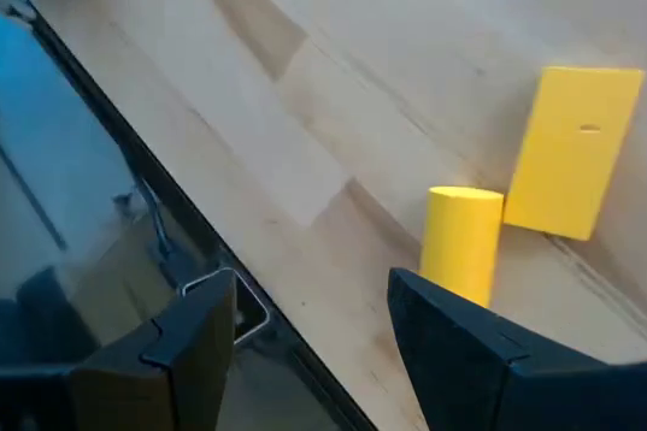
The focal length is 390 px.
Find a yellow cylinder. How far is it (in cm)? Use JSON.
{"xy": [463, 241], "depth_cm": 15.6}
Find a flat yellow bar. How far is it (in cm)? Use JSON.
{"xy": [577, 152], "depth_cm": 14.0}
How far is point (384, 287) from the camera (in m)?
0.205
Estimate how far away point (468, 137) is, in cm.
17.2
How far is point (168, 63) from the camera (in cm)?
26.4
